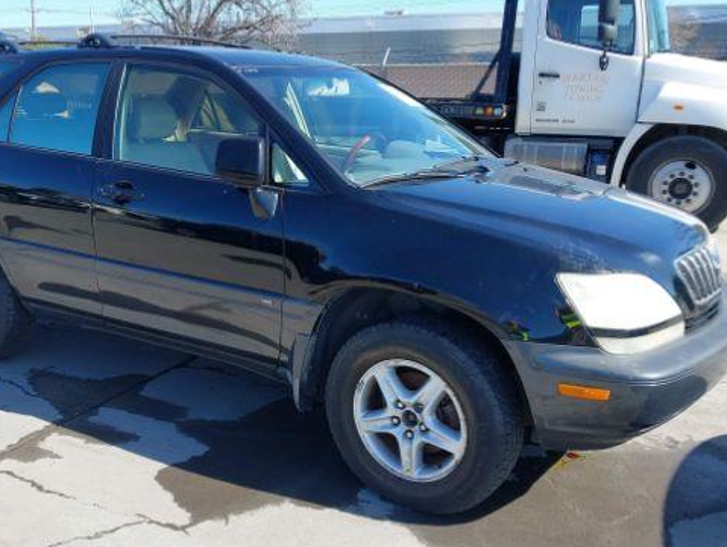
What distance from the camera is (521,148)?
916 cm

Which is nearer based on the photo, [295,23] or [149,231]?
[149,231]

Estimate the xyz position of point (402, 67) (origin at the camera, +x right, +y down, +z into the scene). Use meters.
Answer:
(0.92, -4.81, 17.98)

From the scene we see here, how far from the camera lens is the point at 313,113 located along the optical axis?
3.71m

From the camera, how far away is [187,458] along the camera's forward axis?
3543 millimetres

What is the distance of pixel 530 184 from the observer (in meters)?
3.62

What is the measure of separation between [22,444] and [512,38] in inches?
300

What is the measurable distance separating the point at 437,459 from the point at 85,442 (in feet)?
5.61

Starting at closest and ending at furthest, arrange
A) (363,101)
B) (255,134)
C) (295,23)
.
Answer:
(255,134) → (363,101) → (295,23)

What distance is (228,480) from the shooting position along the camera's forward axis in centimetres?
336

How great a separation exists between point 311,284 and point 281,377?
52 cm

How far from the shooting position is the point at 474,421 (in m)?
2.93

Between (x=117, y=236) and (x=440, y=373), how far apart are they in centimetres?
180

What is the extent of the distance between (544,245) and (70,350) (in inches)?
130

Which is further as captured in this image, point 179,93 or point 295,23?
point 295,23

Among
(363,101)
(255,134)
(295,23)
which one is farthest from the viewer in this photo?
(295,23)

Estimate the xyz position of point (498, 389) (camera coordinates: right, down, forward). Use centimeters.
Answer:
(51, 44, 292)

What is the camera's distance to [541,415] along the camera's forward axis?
2.86 metres

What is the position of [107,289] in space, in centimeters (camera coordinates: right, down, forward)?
(-132, 8, 387)

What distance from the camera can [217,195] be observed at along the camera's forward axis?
3.44m

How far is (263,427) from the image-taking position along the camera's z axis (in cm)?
388

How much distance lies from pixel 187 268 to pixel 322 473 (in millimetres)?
1130

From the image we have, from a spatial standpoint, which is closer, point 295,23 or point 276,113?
point 276,113
